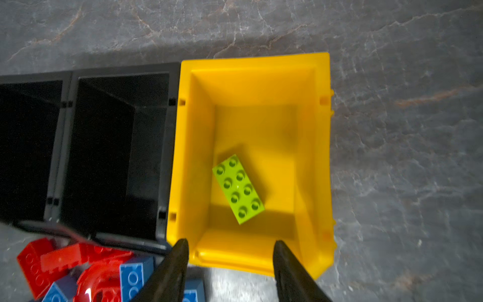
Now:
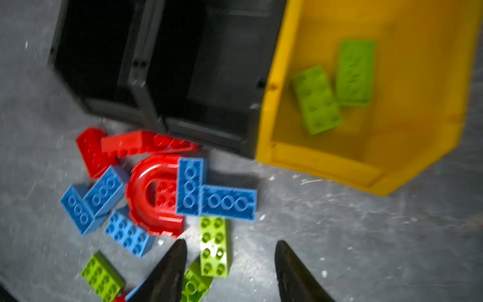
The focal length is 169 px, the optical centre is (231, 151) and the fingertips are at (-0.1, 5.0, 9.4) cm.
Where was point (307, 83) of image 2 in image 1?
[226, 174]
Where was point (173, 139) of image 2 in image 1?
[111, 248]
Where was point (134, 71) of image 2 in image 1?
[48, 208]
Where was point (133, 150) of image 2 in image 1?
[73, 263]
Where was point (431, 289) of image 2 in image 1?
out of view
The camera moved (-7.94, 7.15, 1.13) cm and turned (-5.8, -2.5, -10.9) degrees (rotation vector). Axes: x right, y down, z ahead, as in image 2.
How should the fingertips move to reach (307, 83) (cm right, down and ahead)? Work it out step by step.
Match in image 1: (226, 174)
Lens distortion: small
Corrected for the turn = (226, 174) rotated by (5.8, 2.5, 10.9) degrees = (231, 156)
Parallax in x = 231 − 307 = -76 px
Pixels from centre = 231 − 231 = 0 px
Depth = (focal length × move right − pixels from centre × move ahead) / parallax = (169 × (-7.94) − 0 × 1.13) / (-76) = (-1341.86 − 0) / (-76) = -1341.86 / (-76) = 17.7 cm
Right of the camera ≈ 8.0 cm
Down from the camera ≈ -6.6 cm
Offset = (right, down, depth) − fingertips = (8.0, -6.6, 17.7) − (-0.1, 5.0, 9.4) = (8.1, -11.6, 8.3) cm
Between the fingers? no
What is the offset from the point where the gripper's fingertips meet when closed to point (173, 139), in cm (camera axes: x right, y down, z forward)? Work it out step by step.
Match in image 1: (111, 248)
Lens distortion: small, but non-square pixels can throw off triangulation
Estimated depth ≈ 21.0 cm
Right of the camera = (x − centre x) × depth / focal length = (173 − 231) × 21.0 / 169 = -7.2 cm
Down from the camera = (y − centre y) × depth / focal length = (139 − 151) × 21.0 / 169 = -1.5 cm
Offset = (right, down, depth) − fingertips = (-7.2, -1.5, 21.0) − (-0.1, 5.0, 9.4) = (-7.1, -6.5, 11.6) cm
Between the fingers? no
